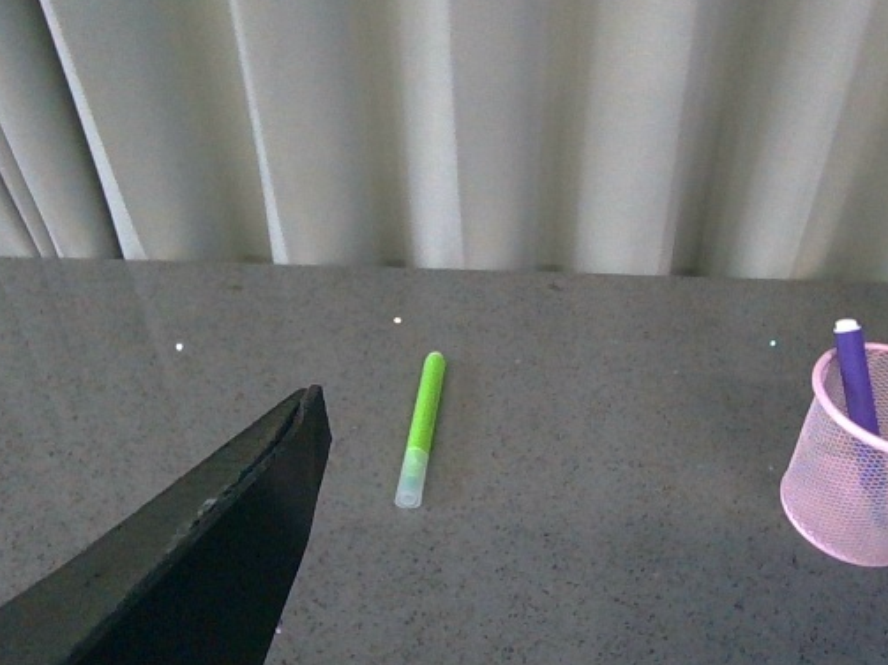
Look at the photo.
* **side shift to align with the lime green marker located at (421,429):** 8.7 centimetres to the left.
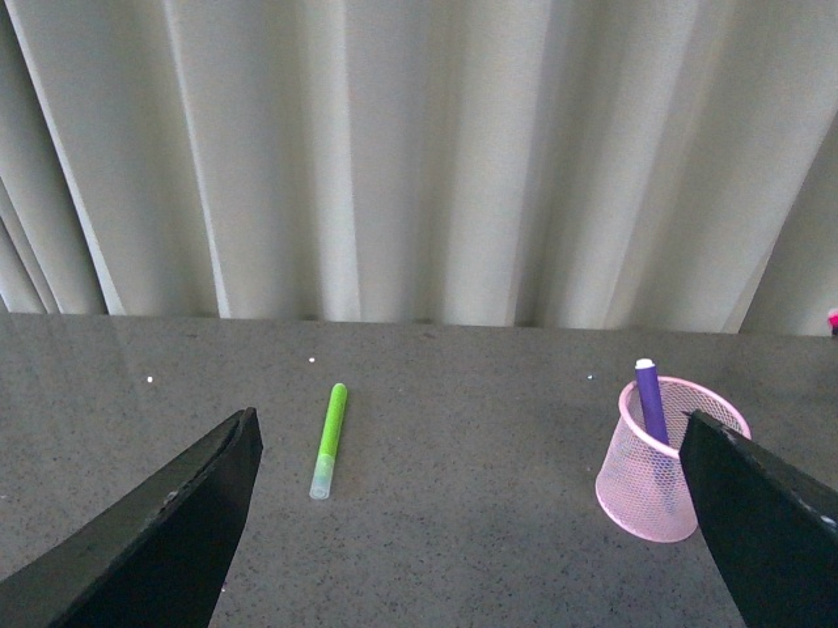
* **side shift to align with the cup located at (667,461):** 16.1 centimetres to the right.
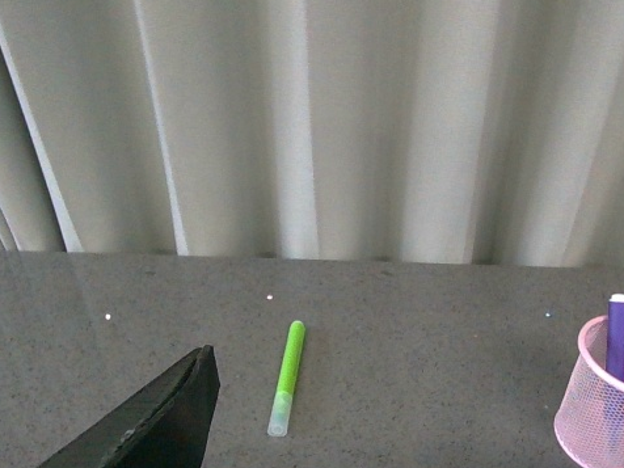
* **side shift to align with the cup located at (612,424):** 16.1 centimetres to the right.
